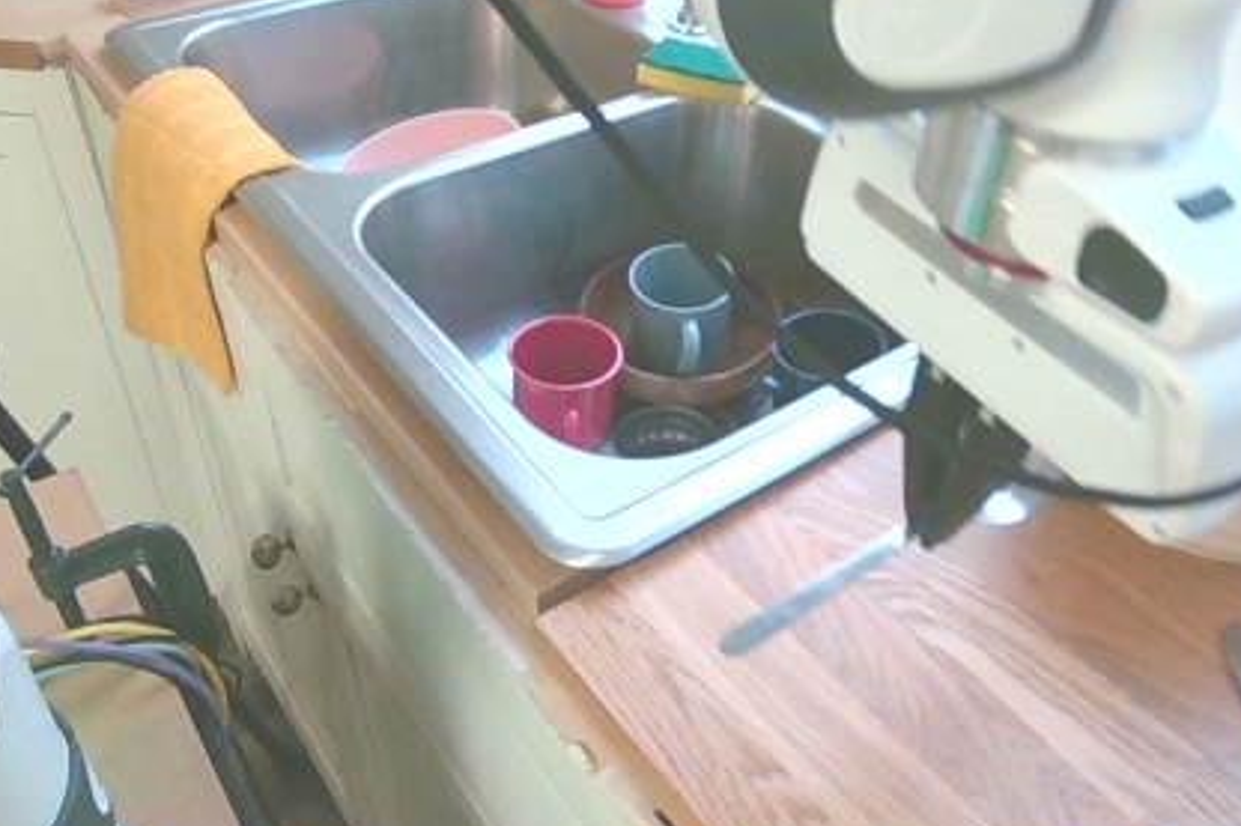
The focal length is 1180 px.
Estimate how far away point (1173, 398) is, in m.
0.351
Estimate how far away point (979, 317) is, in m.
0.424
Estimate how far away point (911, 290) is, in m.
0.454
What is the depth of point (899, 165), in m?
0.440
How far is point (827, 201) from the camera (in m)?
0.485
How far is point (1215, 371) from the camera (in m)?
0.345
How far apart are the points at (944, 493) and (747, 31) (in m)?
0.253
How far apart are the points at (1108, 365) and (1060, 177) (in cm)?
7.0
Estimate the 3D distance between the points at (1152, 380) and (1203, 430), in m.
0.022
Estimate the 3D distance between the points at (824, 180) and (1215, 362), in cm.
17.6
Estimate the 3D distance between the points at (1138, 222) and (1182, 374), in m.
0.047
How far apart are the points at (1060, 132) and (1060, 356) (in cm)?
8.5
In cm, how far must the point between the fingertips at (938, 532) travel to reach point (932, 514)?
2.2
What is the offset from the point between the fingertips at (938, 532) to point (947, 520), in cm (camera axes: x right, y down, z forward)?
-0.4, -1.0, -2.5
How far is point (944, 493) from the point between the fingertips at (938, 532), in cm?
3.6
